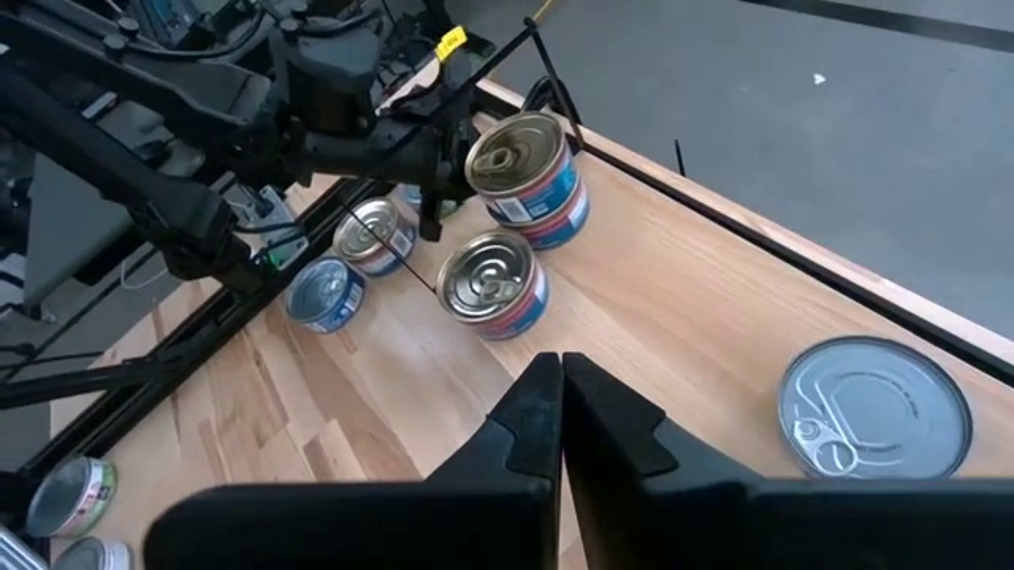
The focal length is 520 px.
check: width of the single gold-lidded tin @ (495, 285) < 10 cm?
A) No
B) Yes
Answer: B
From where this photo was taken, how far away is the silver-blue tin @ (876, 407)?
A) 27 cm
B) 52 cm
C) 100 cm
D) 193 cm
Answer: A
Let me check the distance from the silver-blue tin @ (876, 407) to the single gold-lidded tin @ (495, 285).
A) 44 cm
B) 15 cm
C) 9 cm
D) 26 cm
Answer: D
